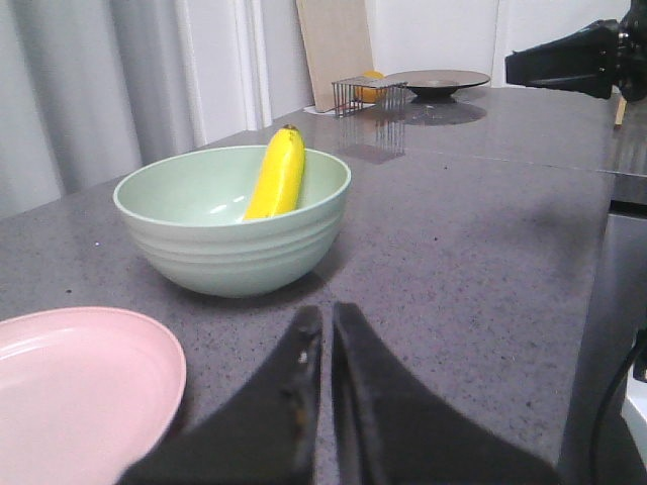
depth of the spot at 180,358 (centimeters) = 32.0
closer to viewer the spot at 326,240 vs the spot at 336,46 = spot at 326,240
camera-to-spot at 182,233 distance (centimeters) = 34.7
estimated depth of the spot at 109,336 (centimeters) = 36.1
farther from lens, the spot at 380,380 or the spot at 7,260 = spot at 7,260
